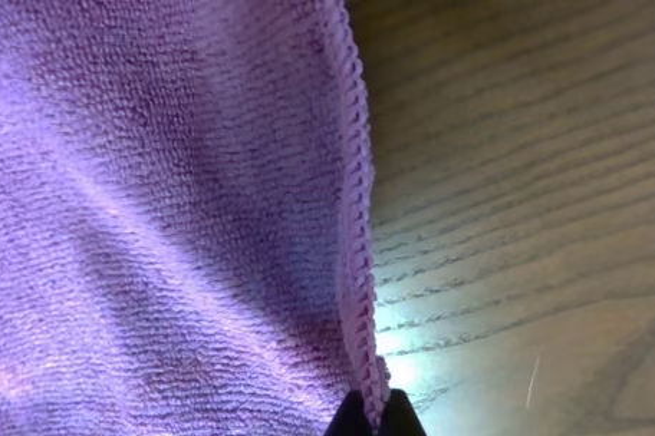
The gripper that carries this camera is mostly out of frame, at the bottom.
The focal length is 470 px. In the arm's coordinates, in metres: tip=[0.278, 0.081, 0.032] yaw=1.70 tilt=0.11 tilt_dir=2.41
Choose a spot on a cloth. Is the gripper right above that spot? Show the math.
Cloth: pixel (145, 327)
Going straight down, the gripper lands at: (364, 354)
Gap right in the image: about -0.058 m
Gap up in the image: about 0.004 m
Image right, in the arm's axes = (cos(yaw), sin(yaw)) = (cos(1.70), sin(1.70)) = (-0.129, 0.992)
Image up, in the arm's axes = (-sin(yaw), cos(yaw)) = (-0.992, -0.129)
Move = gap right * image right + gap up * image up = -0.058 * (-0.129, 0.992) + 0.004 * (-0.992, -0.129) = (0.004, -0.058) m
New position = tip + move = (0.278, 0.081) + (0.004, -0.058) = (0.282, 0.023) m
Distance to move = sqrt(0.004^2 + (-0.058)^2) = 0.058 m
Lined up (within 0.02 m)? 0.058 >= 0.02, so no
